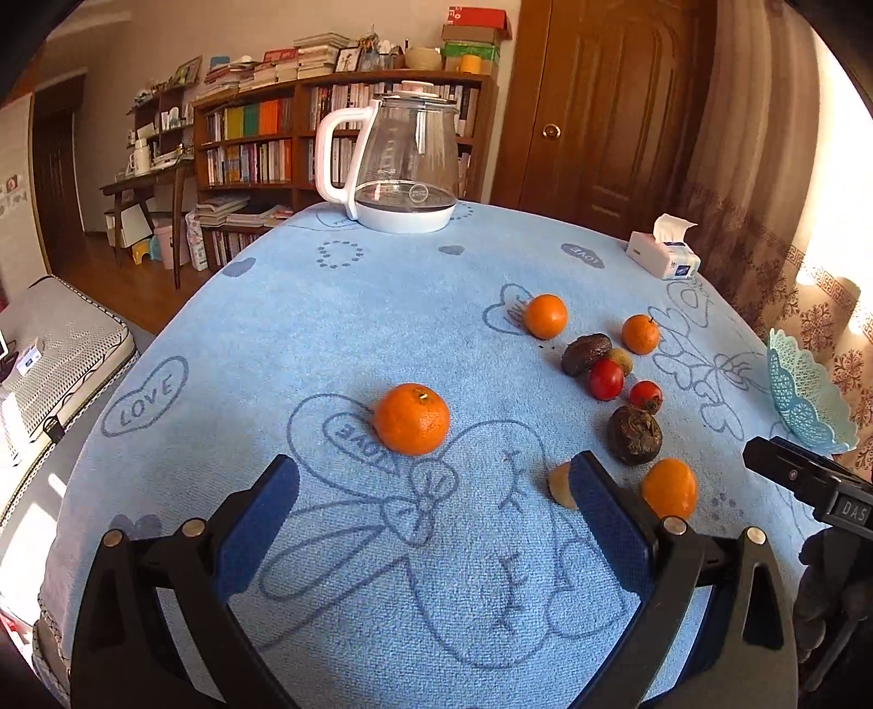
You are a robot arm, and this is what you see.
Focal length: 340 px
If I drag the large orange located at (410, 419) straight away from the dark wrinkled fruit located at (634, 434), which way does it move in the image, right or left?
Left.

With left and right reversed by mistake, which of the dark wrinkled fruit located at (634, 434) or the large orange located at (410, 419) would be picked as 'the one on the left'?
The dark wrinkled fruit.

